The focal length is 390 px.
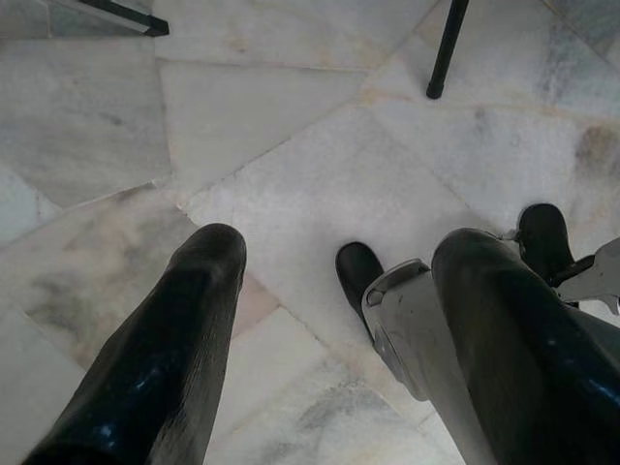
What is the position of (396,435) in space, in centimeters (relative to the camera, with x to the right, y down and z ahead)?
(12.7, 29.8, 58.6)

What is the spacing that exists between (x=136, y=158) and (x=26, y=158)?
0.544ft

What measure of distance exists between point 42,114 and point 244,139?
30.5 centimetres

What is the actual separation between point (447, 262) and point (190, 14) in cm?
61.8

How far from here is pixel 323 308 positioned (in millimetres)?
584

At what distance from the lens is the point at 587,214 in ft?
1.897

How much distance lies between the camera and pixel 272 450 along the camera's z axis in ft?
1.939

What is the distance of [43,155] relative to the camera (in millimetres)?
570

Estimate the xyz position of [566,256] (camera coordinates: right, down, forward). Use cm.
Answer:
(35.2, 2.4, 53.5)

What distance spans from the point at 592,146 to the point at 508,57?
183 mm

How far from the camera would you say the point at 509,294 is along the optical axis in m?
0.070

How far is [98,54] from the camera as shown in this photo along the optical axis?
0.563 m

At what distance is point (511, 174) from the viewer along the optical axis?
0.577m

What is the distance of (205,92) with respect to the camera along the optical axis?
0.569m
